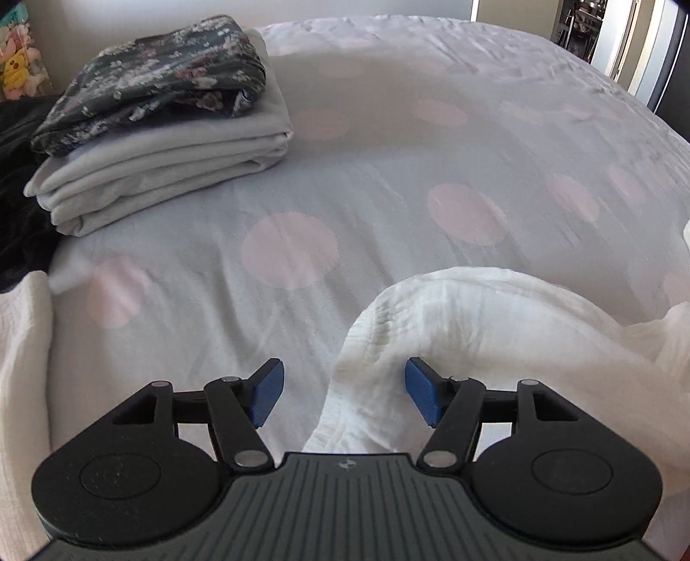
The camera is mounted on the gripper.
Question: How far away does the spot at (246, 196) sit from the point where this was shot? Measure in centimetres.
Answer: 26.9 cm.

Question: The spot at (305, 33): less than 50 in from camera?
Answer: Yes.

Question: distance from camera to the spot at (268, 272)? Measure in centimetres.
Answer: 22.7 cm.

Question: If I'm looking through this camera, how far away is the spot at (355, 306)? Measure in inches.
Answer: 8.4 in.

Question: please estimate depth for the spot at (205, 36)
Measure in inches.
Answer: 11.5 in.

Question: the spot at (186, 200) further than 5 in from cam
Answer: Yes.

